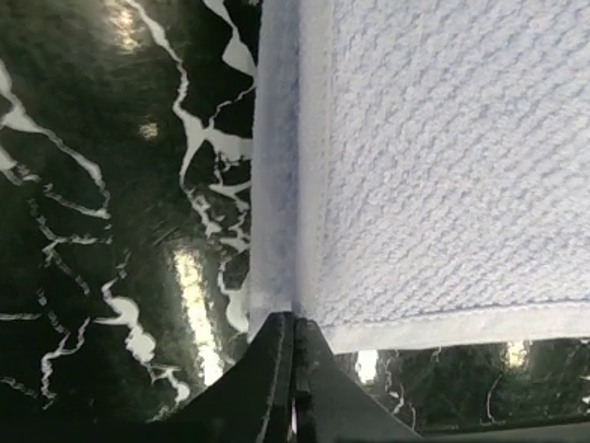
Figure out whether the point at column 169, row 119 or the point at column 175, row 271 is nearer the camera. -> the point at column 169, row 119
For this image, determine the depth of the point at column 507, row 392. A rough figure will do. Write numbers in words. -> two hundred seven millimetres
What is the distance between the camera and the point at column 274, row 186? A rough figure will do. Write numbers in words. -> one hundred forty-two millimetres
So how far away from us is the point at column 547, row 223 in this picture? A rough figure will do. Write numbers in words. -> one hundred fifty millimetres
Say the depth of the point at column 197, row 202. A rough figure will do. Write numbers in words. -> one hundred forty-seven millimetres
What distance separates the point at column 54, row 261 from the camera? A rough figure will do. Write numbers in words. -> one hundred fifty-six millimetres
